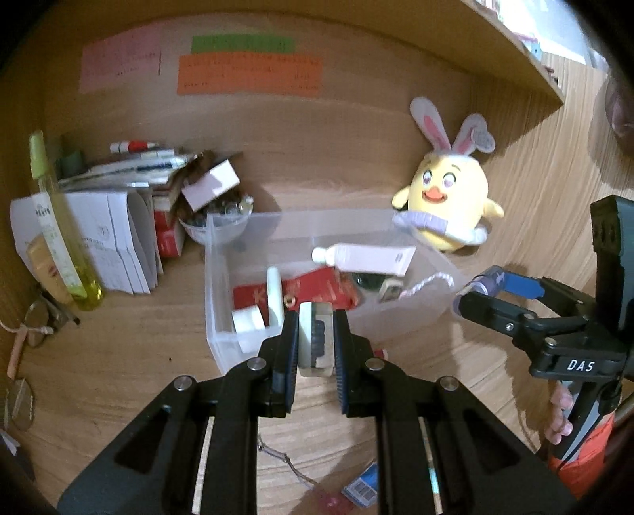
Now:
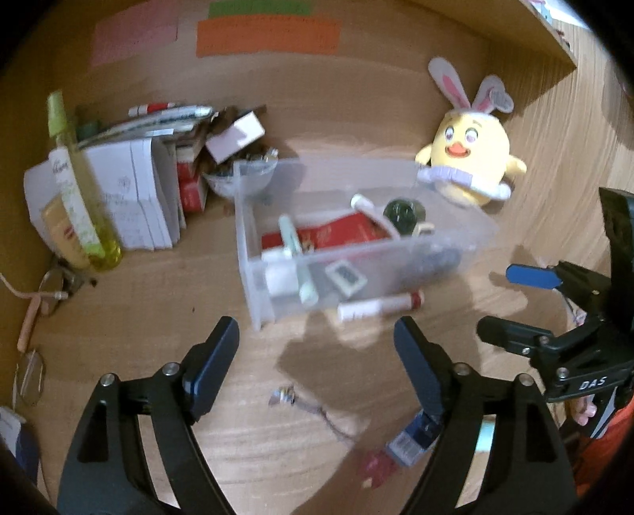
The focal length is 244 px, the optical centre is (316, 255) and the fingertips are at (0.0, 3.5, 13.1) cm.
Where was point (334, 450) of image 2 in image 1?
[297, 491]
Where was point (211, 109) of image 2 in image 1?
[187, 157]
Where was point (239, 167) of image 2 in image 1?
[213, 219]
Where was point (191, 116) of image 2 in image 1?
[168, 165]
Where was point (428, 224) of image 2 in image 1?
[395, 281]
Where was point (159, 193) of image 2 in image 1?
[136, 244]
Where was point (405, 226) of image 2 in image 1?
[373, 279]
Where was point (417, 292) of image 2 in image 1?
[381, 350]
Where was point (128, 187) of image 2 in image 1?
[107, 236]
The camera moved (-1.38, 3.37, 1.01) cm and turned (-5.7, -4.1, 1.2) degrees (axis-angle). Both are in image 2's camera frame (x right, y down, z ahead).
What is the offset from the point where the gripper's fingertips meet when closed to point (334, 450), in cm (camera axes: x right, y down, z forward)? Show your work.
In image 1: (297, 491)
Lens distortion: too large to triangulate
Estimated depth ≈ 12.6 cm
Right of the camera ≈ 1.2 cm
Down from the camera ≈ 13.2 cm
Offset = (right, down, depth) - fingertips = (1.2, 13.2, 12.6) - (0.0, 3.5, 13.1) = (1.2, 9.7, -0.5) cm
Would closing now pinch that exact spot? no
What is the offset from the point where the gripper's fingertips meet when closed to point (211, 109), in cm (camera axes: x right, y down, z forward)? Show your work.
In image 1: (187, 157)
Lens distortion: too large to triangulate
Estimated depth ≈ 21.3 cm
Right of the camera ≈ -11.5 cm
Down from the camera ≈ -15.9 cm
Offset = (right, down, depth) - fingertips = (-11.5, -15.9, 21.3) - (0.0, 3.5, 13.1) = (-11.5, -19.4, 8.2) cm
Would closing now pinch that exact spot? no
